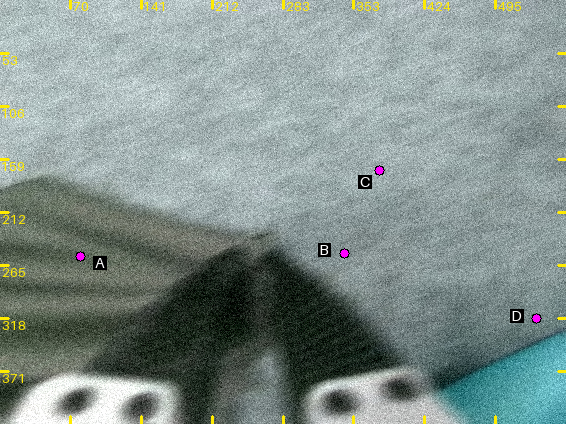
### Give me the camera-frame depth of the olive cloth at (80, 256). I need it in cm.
12.6 centimeters.

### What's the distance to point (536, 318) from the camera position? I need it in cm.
13.8 centimeters.

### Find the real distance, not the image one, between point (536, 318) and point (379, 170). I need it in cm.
7.5 centimeters.

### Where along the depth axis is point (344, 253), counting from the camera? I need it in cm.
13.4 centimeters.

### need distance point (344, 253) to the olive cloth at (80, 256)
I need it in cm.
8.4 centimeters.

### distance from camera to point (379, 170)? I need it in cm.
13.1 centimeters.

